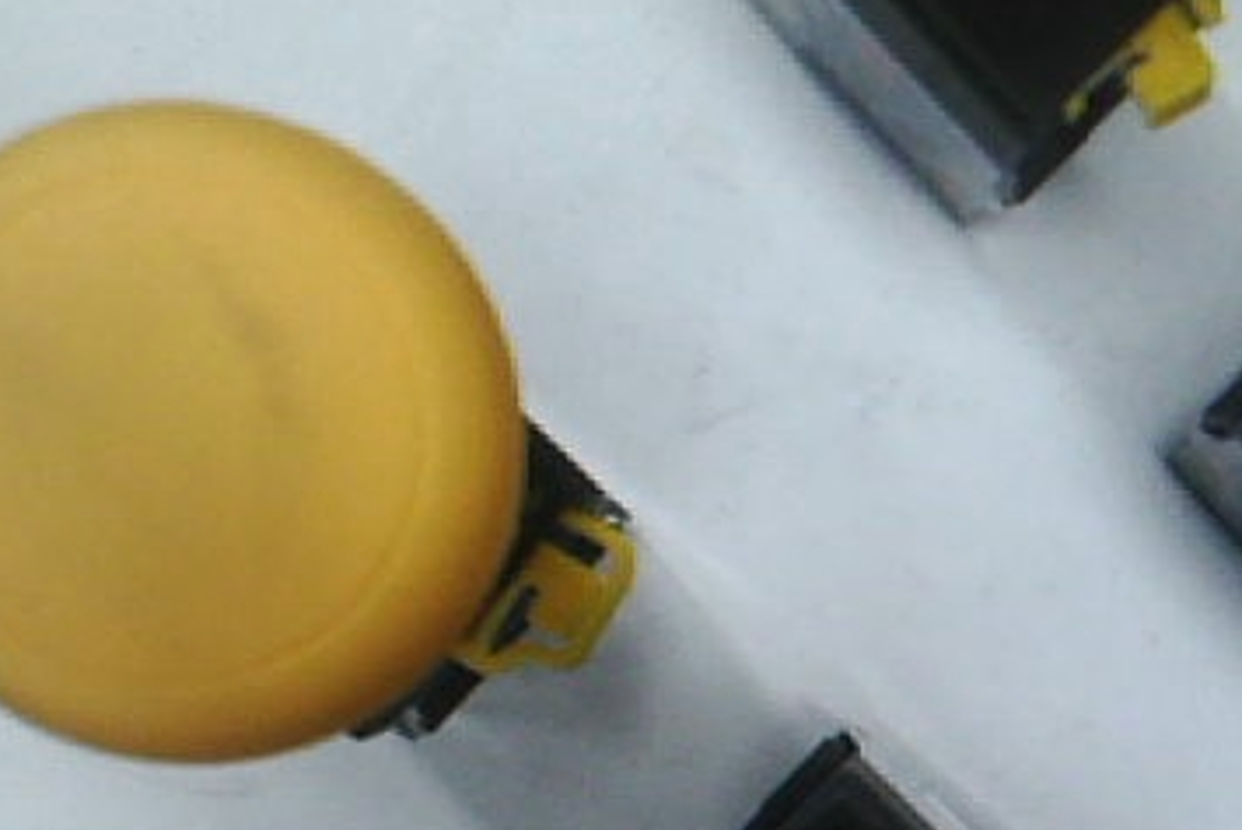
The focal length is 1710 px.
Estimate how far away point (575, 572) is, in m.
0.14
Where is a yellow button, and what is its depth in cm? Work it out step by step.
Position in the image: (187, 425)
Edges: (185, 103), (185, 758)
Apparent span = 758 - 103 = 655 px
Physical span ≈ 3.7 cm
Distance = focal length × physical span / apparent span = 1710 × 3.7 / 655 = 9.7 cm
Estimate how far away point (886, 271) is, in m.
0.17
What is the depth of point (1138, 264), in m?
0.17
